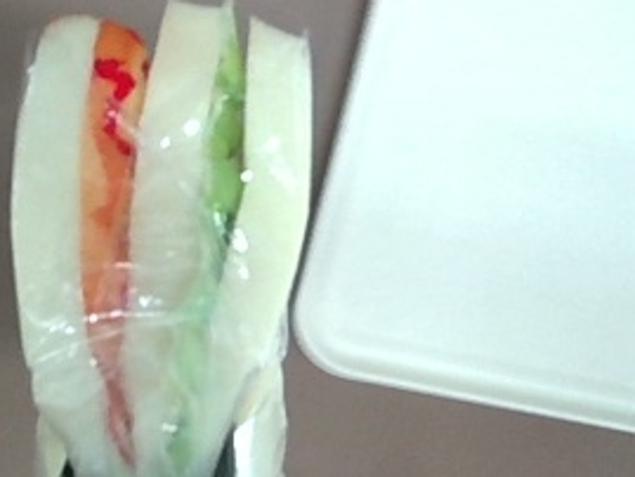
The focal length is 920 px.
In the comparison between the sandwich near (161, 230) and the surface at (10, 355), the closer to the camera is the sandwich near (161, 230).
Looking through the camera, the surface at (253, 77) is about 5.8 in away.
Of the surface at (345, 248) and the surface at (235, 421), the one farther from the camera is the surface at (345, 248).
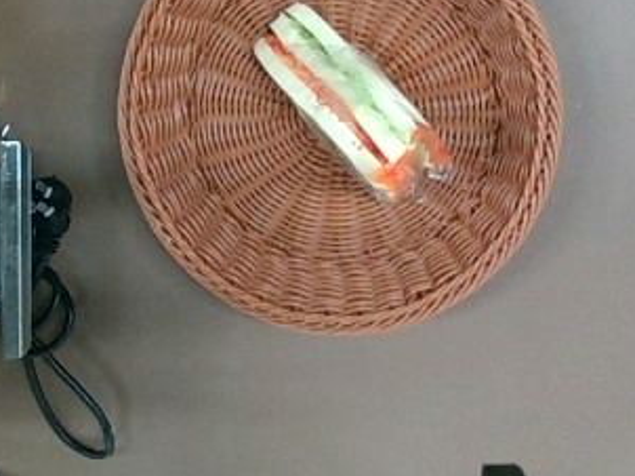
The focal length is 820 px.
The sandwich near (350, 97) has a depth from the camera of 19.0 in.
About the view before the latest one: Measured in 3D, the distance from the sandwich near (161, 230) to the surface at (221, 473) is 1.4 in.
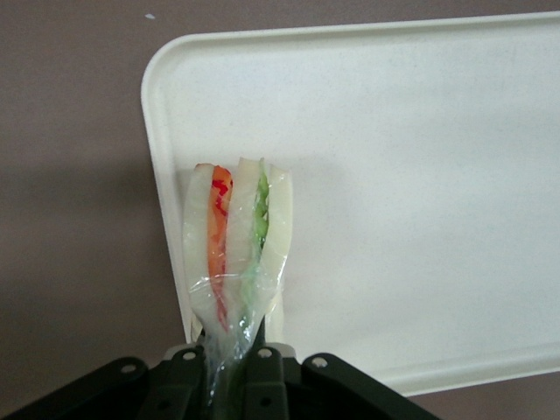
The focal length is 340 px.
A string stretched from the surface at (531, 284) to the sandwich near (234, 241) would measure 10.0 in.
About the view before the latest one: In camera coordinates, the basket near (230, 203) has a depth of 23.5 in.
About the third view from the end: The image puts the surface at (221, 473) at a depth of 5.4 in.
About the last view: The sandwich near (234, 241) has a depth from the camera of 5.3 in.
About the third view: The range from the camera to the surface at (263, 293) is 5.1 in.
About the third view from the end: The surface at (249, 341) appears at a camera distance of 5.4 in.
